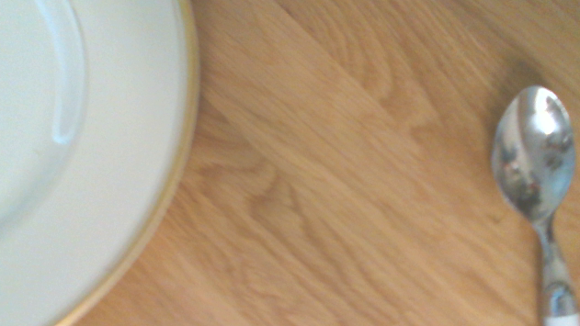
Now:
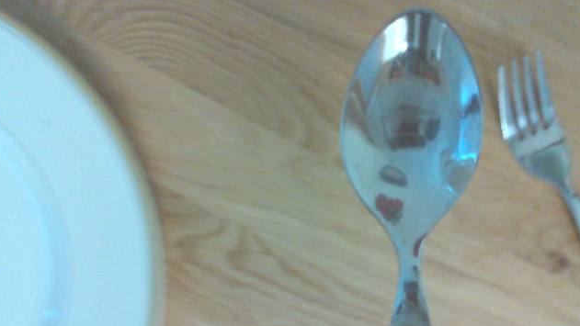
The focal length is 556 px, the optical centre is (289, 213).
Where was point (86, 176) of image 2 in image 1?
[130, 63]
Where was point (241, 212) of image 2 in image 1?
[285, 158]
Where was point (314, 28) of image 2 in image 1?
out of view
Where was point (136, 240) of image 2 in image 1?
[164, 150]
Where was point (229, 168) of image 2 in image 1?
[287, 106]
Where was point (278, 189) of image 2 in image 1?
[333, 145]
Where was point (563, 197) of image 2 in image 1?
out of view
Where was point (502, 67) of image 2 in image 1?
out of view
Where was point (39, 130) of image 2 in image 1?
out of view
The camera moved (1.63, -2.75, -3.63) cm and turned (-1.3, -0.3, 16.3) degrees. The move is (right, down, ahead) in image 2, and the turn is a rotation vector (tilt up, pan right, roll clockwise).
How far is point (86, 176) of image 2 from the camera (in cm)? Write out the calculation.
In image 1: (130, 63)
Lens distortion: small
Without the rotation = (130, 63) rotated by (1.3, 0.3, -16.3) degrees = (95, 100)
Parallax in y = 100 − 176 = -76 px
Pixels from centre = 100 − 213 = -113 px
Depth = (focal length × move down − pixels from centre × move ahead) ÷ parallax = (556 × (-2.75) − (-113) × (-3.63)) ÷ (-76) = (-1529 − 410.19) ÷ (-76) = -1939.19 ÷ (-76) = 25.5 cm
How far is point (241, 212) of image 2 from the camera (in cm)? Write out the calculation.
In image 1: (285, 158)
Lens distortion: small
Without the rotation = (285, 158) rotated by (1.3, 0.3, -16.3) degrees = (271, 148)
Parallax in y = 148 − 212 = -64 px
Pixels from centre = 148 − 213 = -65 px
Depth = (focal length × move down − pixels from centre × move ahead) ÷ parallax = (556 × (-2.75) − (-65) × (-3.63)) ÷ (-64) = (-1529 − 235.95) ÷ (-64) = -1764.95 ÷ (-64) = 27.6 cm
